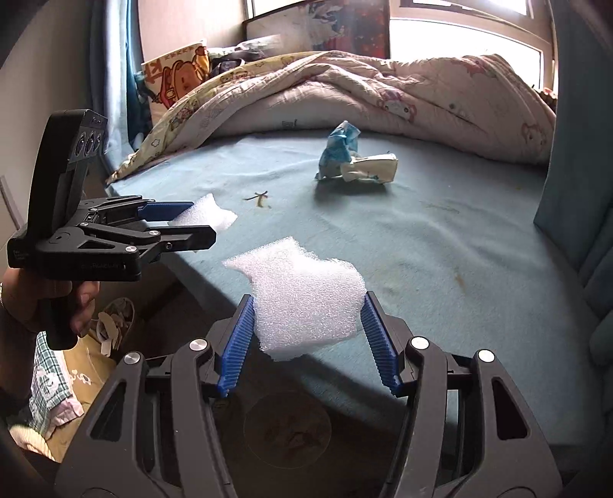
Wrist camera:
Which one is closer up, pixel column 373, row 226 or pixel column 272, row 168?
Pixel column 373, row 226

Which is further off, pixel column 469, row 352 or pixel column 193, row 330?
Pixel column 193, row 330

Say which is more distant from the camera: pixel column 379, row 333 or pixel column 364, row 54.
Pixel column 364, row 54

